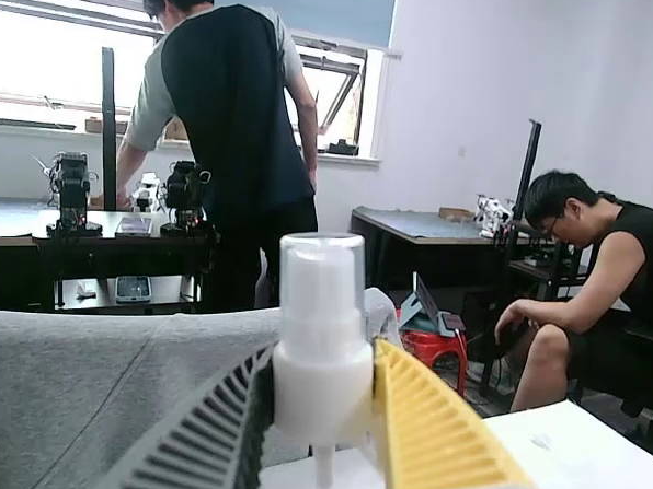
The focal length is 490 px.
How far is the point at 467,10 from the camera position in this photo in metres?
2.558

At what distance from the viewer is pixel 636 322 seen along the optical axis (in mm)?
1255

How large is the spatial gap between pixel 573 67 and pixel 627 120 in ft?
1.430

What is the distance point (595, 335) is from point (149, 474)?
140.3 centimetres

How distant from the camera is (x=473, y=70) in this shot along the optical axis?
266.2cm

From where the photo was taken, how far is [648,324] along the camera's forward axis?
4.054 ft

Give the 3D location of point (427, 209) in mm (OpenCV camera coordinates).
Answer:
(567, -196, 2754)

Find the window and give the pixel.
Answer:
[50,61]

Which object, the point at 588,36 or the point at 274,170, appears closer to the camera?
the point at 274,170

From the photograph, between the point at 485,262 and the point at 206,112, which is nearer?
the point at 206,112

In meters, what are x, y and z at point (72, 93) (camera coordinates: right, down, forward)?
(-1.054, -0.628, 2.095)

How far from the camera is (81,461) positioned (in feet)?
1.651

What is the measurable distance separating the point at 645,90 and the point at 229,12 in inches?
103.51

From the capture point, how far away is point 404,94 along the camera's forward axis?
2.546 meters

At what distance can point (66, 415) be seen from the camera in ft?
1.588

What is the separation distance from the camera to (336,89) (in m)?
2.479

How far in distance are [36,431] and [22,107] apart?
196.4 centimetres
